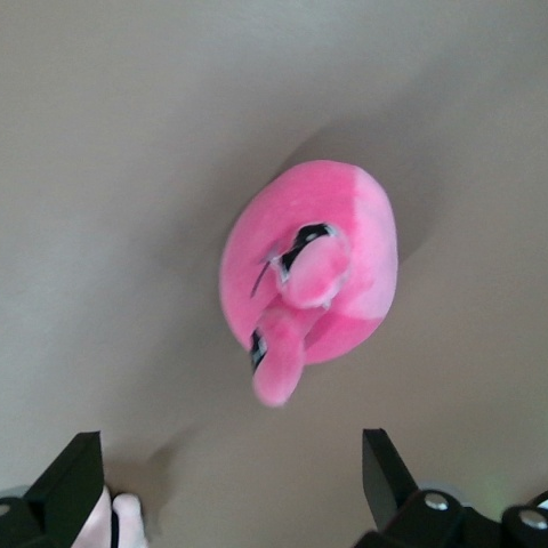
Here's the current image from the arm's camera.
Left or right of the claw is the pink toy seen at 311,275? Right, as far as I can tell.
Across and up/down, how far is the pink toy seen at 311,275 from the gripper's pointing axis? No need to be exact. Shift 0.04 m right and 0.05 m up.
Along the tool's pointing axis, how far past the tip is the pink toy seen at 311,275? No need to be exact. 0.11 m forward.
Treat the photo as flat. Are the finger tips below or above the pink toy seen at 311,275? In the photo, the finger tips are below the pink toy seen at 311,275.
